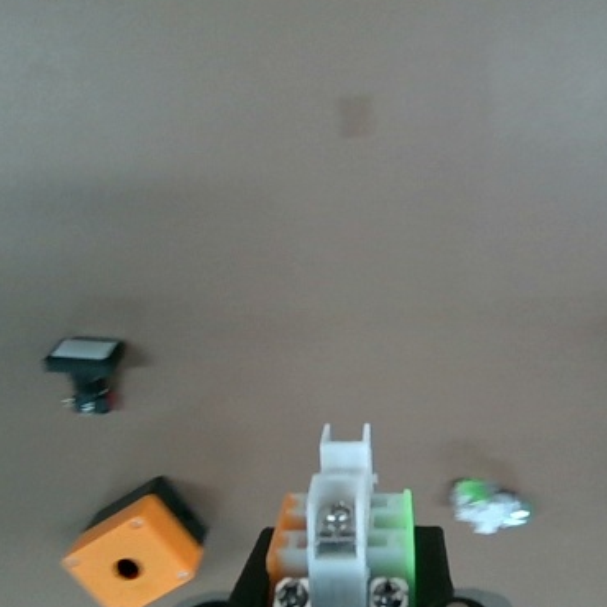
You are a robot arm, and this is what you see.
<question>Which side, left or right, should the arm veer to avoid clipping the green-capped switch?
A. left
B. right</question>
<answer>A</answer>
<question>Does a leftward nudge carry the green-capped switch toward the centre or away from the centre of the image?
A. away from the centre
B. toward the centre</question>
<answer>B</answer>
